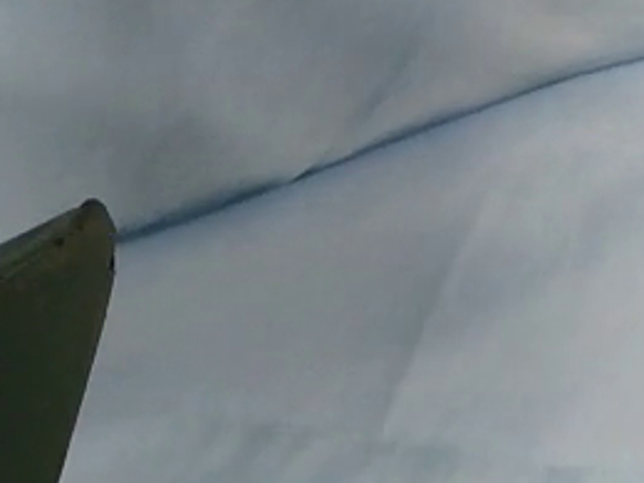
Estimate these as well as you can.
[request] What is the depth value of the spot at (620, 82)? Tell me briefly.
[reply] Depth: 25.6cm.
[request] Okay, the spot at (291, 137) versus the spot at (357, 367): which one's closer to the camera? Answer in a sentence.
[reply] The spot at (291, 137) is closer to the camera.
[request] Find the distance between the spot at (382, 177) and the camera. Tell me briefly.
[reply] Around 24.8cm.
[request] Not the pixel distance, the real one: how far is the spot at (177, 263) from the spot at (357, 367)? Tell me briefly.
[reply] 6.2cm or so.
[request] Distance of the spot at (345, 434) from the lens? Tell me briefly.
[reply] About 28.1cm.
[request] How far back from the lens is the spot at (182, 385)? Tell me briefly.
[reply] 25.7cm.
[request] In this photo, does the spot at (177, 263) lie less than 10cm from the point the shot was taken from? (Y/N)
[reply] N
